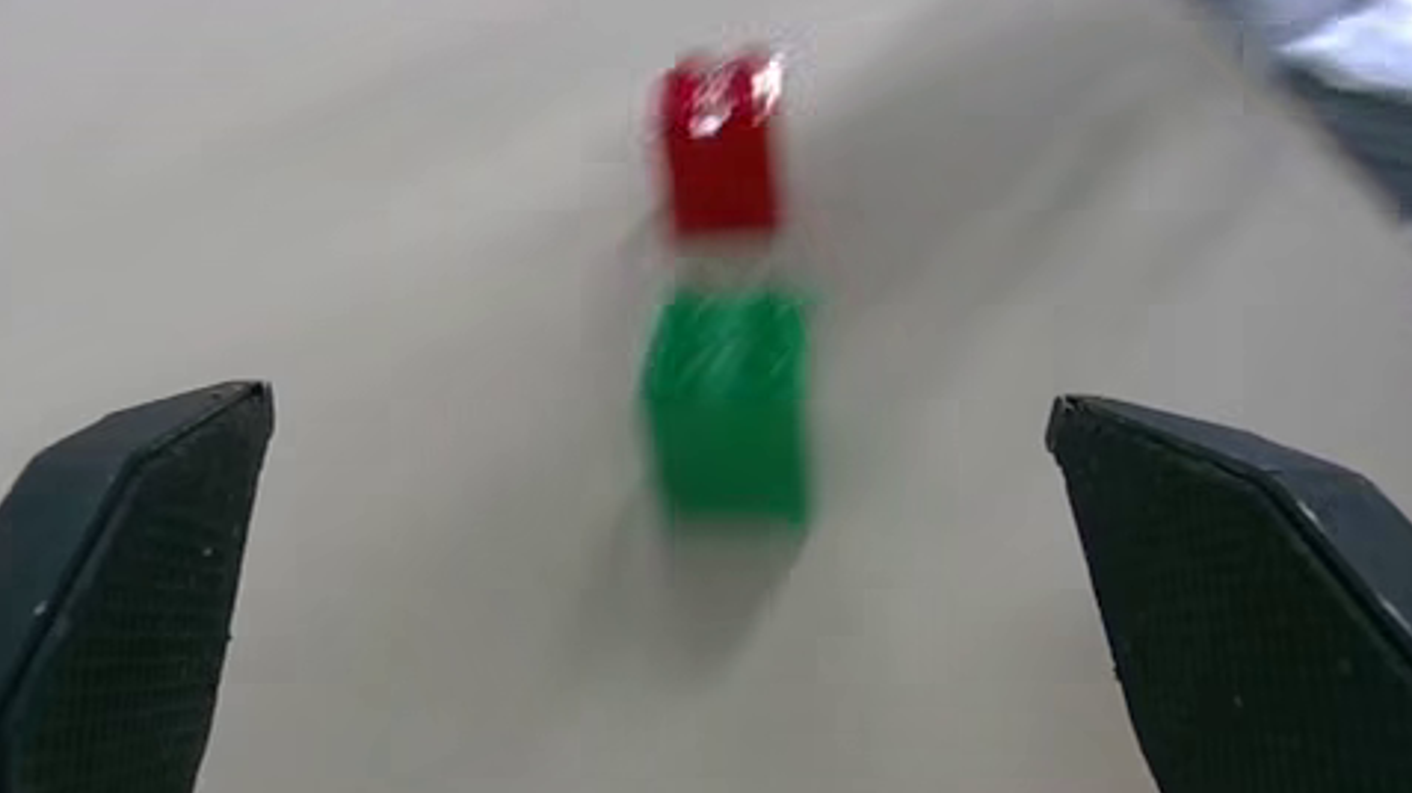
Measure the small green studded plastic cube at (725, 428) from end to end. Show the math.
Actual span ~ 5.1 cm
Opposite edges: (721, 293), (728, 515)
Span in pixels = sqrt((728 - 721)**2 + (515 - 293)**2) = 222 px
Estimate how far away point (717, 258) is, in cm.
33.2
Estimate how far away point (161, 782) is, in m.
0.07
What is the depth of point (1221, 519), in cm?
7.7
